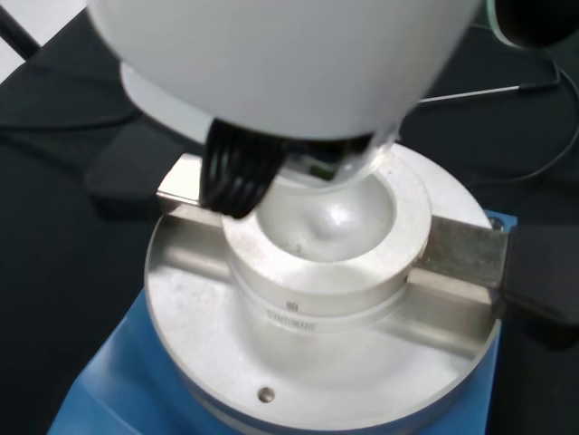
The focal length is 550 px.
**Question:** Hey, which is nearer the camera, pixel (515, 366) or pixel (22, 137)?
**Answer:** pixel (515, 366)

**Question:** distance from camera to pixel (311, 319)?
**Answer:** 19.4 cm

**Question:** How far away does pixel (244, 343) sit from the point where this was shot?
**Answer:** 19.9 cm

**Question:** Let me know the depth of pixel (429, 325).
**Answer:** 20.2 cm

